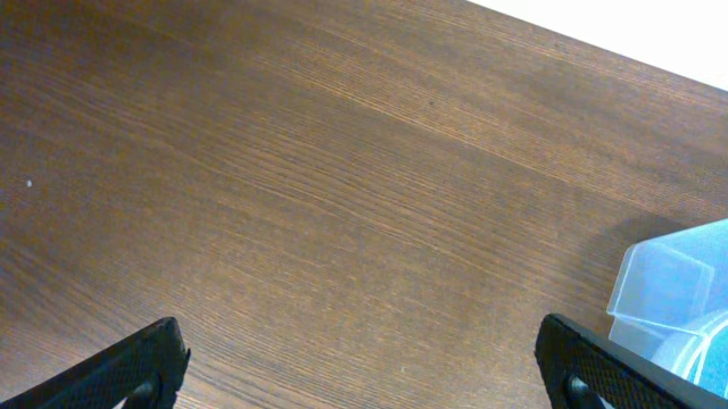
(1) How far must the fingertips go to be at the container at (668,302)?
Solution: 33 centimetres
